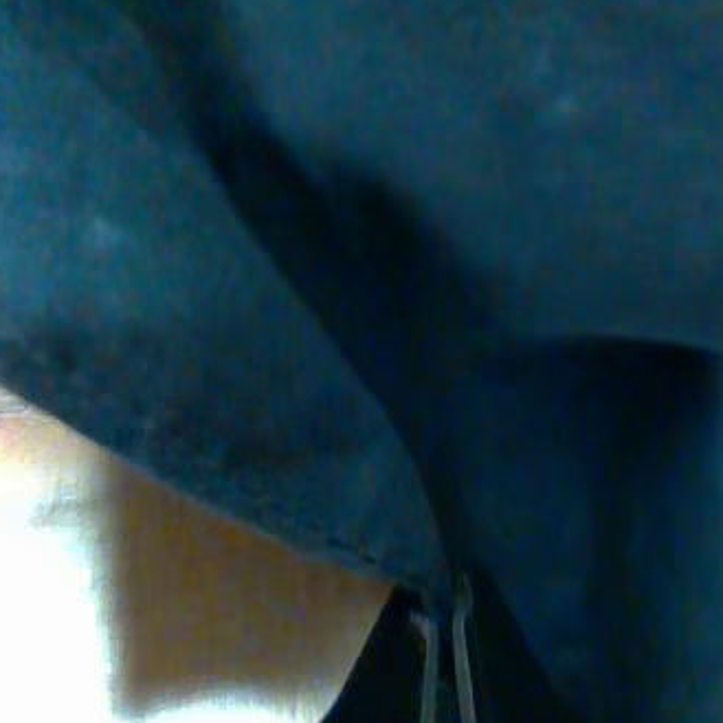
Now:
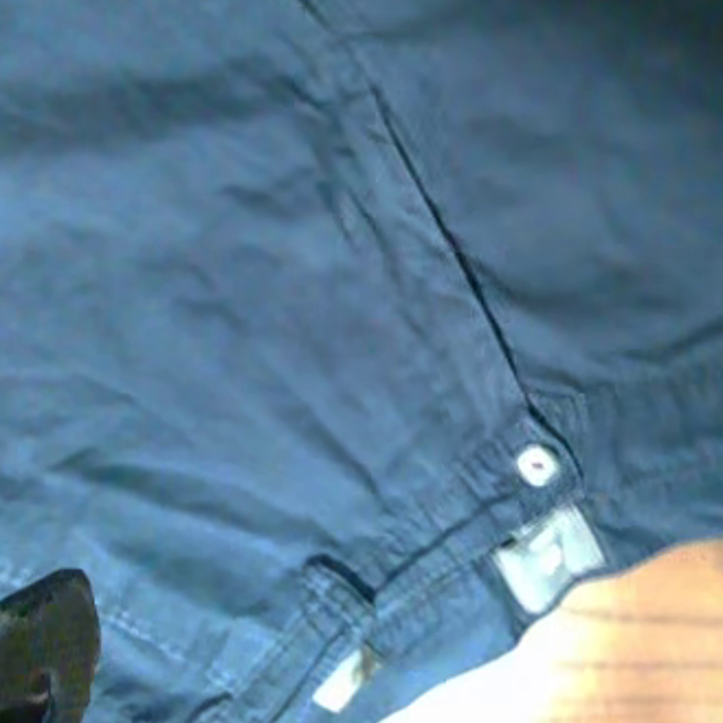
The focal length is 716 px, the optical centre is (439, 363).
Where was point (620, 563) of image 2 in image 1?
out of view
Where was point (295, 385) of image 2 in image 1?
out of view
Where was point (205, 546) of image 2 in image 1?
out of view
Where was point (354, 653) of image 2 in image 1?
out of view
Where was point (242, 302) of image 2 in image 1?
out of view
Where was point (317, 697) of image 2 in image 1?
out of view
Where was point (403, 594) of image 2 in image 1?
out of view
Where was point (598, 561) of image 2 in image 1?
out of view
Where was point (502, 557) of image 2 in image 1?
out of view
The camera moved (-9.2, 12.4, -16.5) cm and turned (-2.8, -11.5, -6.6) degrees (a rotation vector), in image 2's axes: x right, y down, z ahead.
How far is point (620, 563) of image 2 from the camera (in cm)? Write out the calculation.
Same point in image 1: out of view, so can't triangulate
Depth ≈ 30.1 cm
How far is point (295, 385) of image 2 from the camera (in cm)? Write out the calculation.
Same point in image 1: out of view, so can't triangulate
Depth ≈ 28.6 cm
